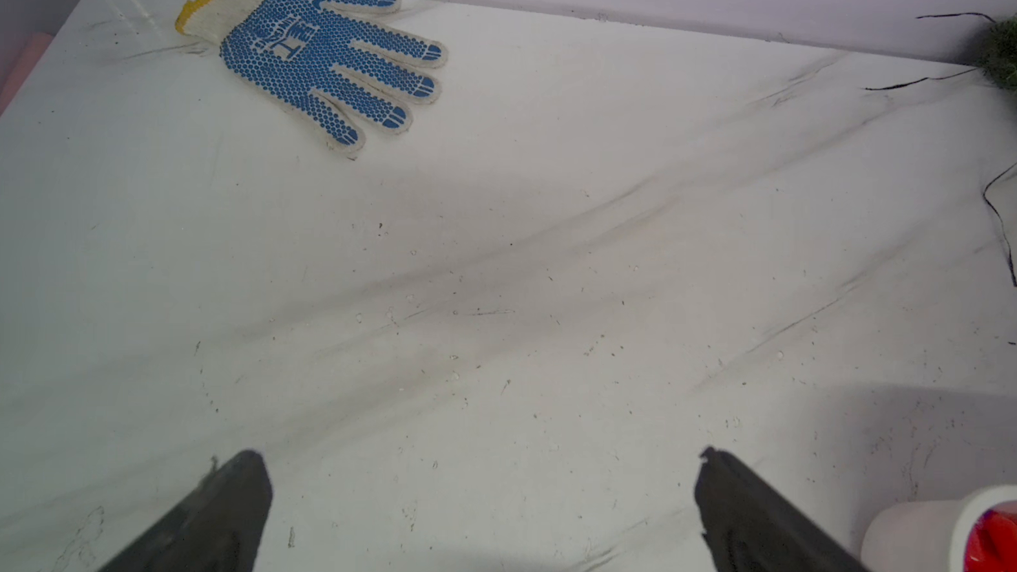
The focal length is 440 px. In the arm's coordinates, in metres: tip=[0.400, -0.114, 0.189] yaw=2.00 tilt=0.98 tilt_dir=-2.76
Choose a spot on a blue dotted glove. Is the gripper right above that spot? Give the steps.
Blue dotted glove: at (316, 48)
Going straight down, the gripper lands at: (470, 485)
Gap right in the picture ≈ -0.135 m
Gap up in the picture ≈ 0.299 m
Picture right, in the arm's axes = (cos(yaw), sin(yaw)) = (cos(2.00), sin(2.00)) = (-0.416, 0.909)
Picture up, in the arm's axes = (-sin(yaw), cos(yaw)) = (-0.909, -0.416)
Move = gap right × picture right + gap up × picture up = -0.135 × (-0.416, 0.909) + 0.299 × (-0.909, -0.416) = (-0.216, -0.247) m
Goal = tip + move = (0.400, -0.114) + (-0.216, -0.247) = (0.184, -0.361) m
Distance to move = √((-0.216)² + (-0.247)²) = 0.328 m
Lined up (within 0.02 m)? 0.328 ≥ 0.02, so no
